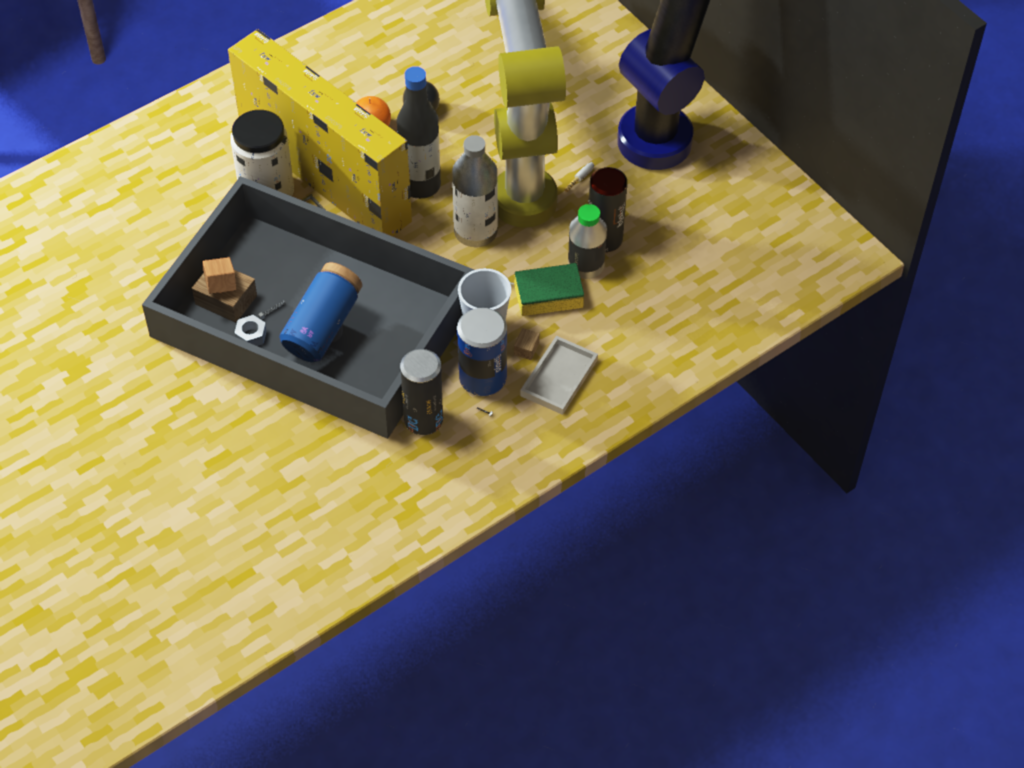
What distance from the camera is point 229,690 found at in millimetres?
2433

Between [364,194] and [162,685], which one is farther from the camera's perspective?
[364,194]

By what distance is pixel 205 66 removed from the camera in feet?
12.753

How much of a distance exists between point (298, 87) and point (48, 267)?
444 millimetres

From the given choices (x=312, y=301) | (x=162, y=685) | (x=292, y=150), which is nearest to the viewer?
(x=162, y=685)

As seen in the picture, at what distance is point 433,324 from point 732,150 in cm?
58.8

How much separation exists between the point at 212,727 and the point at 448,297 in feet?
2.680

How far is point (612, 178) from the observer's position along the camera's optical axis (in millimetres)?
2738

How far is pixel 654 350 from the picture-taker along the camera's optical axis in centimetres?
273.4

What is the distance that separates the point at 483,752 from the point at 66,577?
816mm

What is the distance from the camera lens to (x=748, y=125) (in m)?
2.977

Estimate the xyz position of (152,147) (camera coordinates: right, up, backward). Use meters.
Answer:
(-0.541, 0.356, -2.945)

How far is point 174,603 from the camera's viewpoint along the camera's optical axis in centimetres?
250.2

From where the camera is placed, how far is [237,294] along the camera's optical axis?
2735 mm

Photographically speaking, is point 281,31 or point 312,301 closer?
point 312,301

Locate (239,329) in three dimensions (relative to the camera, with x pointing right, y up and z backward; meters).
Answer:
(-0.379, 0.076, -2.722)

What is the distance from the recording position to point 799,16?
273.0 centimetres
